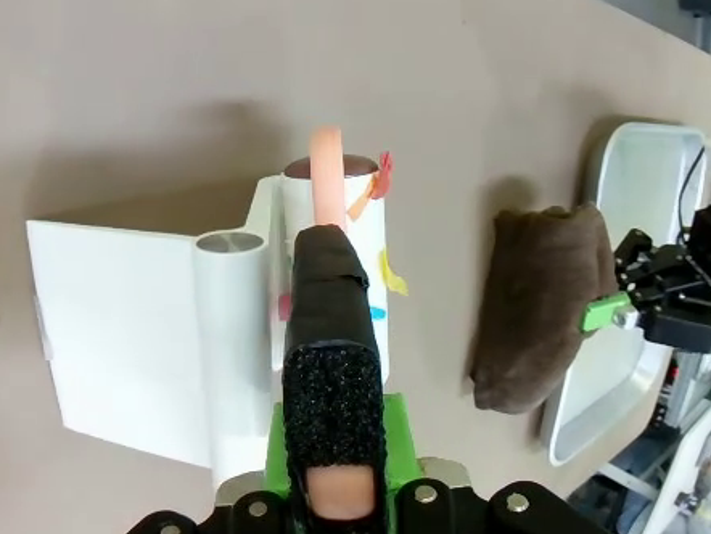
Q1. Camera distance of point x=642, y=169 (centimeters)? Answer in a sentence.
A1. That's 57.6 centimeters.

Q2. Need depth of point x=446, y=2 from the camera. I need it in centimeters. Answer in a sentence.
A2. The camera is 32.7 centimeters from point x=446, y=2.

Q3. Estimate how far from the lens point x=686, y=486 is. I need it in centimeters. Tell me briefly.
A3. Around 213.4 centimeters.

